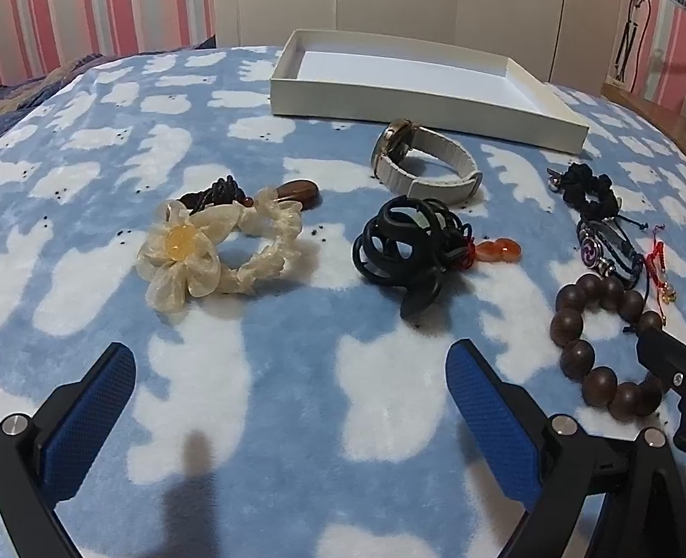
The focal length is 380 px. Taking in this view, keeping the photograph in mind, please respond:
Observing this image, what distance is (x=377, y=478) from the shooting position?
0.131 meters

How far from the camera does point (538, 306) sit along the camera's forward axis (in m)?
0.195

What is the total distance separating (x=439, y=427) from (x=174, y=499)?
4.24 inches

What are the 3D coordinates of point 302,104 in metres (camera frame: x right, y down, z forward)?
(-0.033, -0.153, 0.309)

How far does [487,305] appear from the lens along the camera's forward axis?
0.193 metres

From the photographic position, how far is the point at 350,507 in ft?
0.402

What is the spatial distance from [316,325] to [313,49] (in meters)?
0.450

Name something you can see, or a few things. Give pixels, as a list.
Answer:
- cream flower scrunchie (215,248)

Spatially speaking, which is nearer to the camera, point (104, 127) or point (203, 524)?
point (203, 524)

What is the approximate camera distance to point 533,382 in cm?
16.2

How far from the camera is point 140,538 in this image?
101 mm

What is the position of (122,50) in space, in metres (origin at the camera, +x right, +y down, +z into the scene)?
(-1.092, -1.151, 1.420)

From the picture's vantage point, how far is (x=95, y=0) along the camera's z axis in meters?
1.187

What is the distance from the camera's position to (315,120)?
0.318 meters

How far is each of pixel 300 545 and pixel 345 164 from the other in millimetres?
240

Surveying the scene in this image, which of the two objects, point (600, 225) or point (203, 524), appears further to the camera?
point (600, 225)

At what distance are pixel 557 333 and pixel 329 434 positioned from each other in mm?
127

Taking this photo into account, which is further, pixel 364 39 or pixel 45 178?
pixel 364 39
